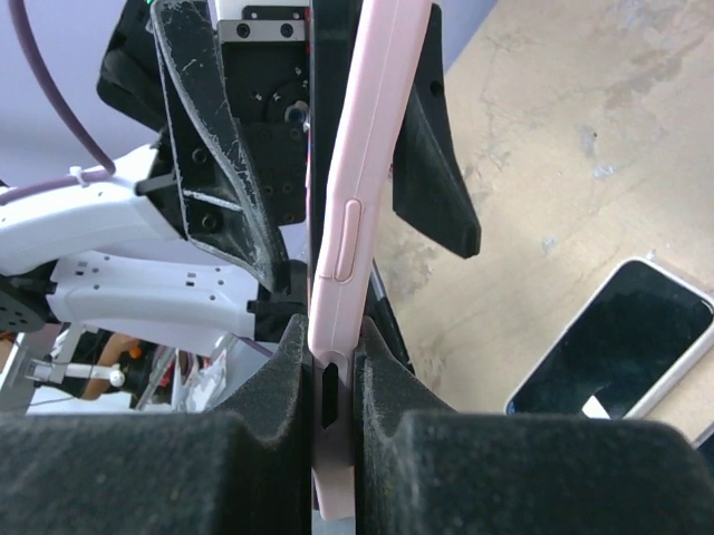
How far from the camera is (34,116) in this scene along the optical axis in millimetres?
613

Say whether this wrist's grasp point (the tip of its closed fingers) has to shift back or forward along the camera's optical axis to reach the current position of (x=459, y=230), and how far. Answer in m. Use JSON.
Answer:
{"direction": "forward", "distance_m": 0.046}

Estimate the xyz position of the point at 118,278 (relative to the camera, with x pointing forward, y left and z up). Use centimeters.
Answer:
(45.3, 22.8, -1.0)

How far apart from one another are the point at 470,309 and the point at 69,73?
0.556m

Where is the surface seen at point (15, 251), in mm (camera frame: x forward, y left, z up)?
(383, 279, 13)

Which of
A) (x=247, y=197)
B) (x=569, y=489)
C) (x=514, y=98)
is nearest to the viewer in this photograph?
(x=569, y=489)

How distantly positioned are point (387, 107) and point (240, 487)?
0.074 meters

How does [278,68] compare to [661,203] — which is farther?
[661,203]

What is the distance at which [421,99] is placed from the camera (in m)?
0.217

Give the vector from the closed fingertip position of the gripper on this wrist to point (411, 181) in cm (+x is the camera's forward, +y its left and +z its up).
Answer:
(7.5, -3.1, 5.7)

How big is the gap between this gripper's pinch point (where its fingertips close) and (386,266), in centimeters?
45.4

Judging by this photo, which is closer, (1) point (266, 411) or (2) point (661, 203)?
(1) point (266, 411)

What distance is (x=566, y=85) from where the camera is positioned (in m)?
0.452

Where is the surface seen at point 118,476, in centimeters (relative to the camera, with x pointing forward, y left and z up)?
(3.2, 1.6, -1.4)

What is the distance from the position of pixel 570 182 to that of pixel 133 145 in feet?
1.827

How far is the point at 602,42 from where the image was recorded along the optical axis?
17.00 inches

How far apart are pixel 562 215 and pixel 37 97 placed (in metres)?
0.631

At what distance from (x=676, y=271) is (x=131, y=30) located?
35.2cm

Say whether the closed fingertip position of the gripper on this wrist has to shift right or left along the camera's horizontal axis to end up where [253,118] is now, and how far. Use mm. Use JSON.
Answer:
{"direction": "left", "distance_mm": 43}

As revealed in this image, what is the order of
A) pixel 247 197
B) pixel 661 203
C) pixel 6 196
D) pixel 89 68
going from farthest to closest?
1. pixel 89 68
2. pixel 6 196
3. pixel 661 203
4. pixel 247 197

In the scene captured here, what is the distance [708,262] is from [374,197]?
0.290 meters

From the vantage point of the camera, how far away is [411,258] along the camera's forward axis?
564mm

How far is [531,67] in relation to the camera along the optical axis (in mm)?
502

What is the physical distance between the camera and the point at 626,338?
1.020ft

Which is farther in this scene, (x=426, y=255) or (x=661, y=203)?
(x=426, y=255)

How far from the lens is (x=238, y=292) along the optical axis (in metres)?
0.475

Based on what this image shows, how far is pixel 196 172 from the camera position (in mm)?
216
